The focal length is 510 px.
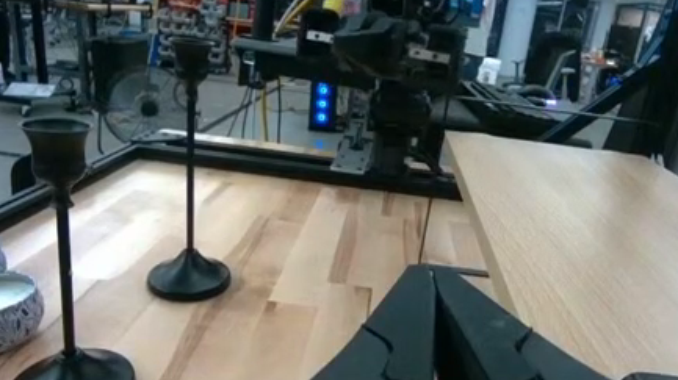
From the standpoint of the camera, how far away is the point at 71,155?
10.78 inches

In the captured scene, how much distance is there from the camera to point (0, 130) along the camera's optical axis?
379.3 cm

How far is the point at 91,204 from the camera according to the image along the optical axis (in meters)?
0.62

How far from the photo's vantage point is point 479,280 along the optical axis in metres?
0.52

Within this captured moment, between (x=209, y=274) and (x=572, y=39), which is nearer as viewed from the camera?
(x=209, y=274)

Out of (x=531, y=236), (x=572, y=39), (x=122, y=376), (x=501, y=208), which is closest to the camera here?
(x=531, y=236)

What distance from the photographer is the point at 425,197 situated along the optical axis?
2.470ft

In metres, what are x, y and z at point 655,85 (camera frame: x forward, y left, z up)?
(0.651, -0.431, 0.143)

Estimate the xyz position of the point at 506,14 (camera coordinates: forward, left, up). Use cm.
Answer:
(331.2, -112.3, 117.2)

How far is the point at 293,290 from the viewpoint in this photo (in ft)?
1.53

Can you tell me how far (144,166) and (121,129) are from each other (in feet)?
11.98

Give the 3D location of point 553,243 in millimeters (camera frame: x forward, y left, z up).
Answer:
(249, -110, -27)

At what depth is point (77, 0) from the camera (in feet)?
12.14

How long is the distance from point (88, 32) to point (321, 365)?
166.49 inches

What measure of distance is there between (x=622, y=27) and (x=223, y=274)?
358.5 centimetres

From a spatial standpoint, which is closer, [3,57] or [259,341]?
[259,341]

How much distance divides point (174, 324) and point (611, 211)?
32.5cm

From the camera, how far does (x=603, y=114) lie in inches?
27.42

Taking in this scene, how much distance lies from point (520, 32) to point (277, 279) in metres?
3.30

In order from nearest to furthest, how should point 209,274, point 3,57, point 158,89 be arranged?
point 209,274
point 3,57
point 158,89

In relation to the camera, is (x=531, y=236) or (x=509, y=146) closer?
(x=531, y=236)

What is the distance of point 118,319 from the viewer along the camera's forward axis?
403 millimetres

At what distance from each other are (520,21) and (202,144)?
300.5cm
